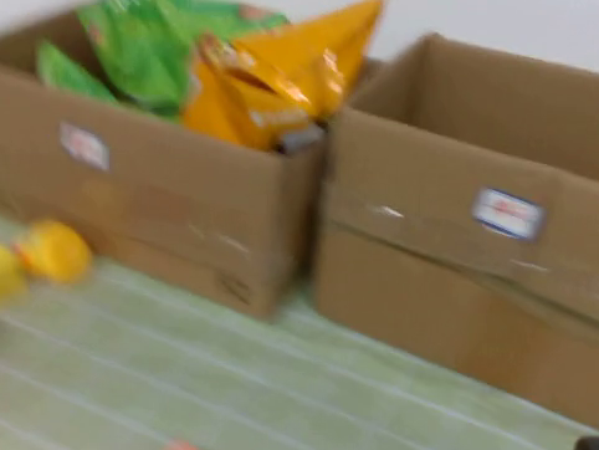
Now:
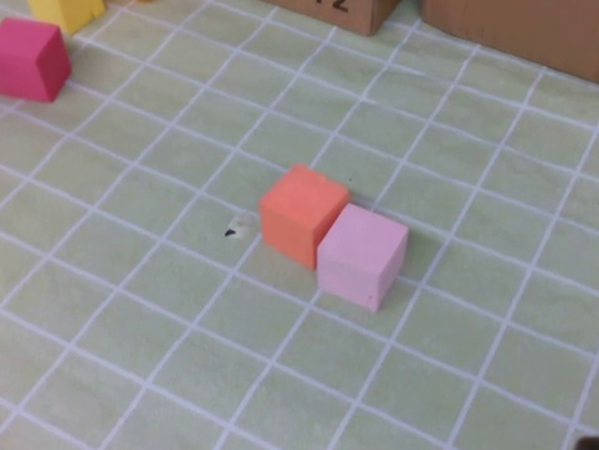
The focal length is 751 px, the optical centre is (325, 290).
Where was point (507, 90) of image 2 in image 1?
[383, 377]
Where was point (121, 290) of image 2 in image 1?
out of view
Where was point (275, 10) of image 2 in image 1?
[183, 296]
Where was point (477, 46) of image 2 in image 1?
[361, 336]
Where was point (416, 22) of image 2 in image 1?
[310, 313]
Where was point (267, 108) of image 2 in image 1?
[166, 385]
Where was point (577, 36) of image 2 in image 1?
[440, 335]
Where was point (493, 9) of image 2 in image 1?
[371, 308]
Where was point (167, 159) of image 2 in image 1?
[61, 430]
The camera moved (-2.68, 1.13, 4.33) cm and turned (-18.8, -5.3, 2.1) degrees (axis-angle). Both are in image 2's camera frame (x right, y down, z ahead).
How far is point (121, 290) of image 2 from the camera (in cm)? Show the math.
In image 1: out of view, so can't triangulate
Depth by eye ≈ 40.8 cm
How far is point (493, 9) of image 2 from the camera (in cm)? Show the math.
In image 1: (371, 308)
Lens distortion: small
Without the rotation = (371, 308) rotated by (18.8, 5.3, -2.1) degrees = (442, 50)
Disparity in x = 442 - 493 = -51 px
Pixels from centre = 442 - 325 = 117 px
Depth = (focal length * move right - pixels from centre * move ahead) / disparity = (751 * (-2.68) - 117 * 4.33) / (-51) = (-2012.68 - 506.61) / (-51) = -2519.29 / (-51) = 49.4 cm
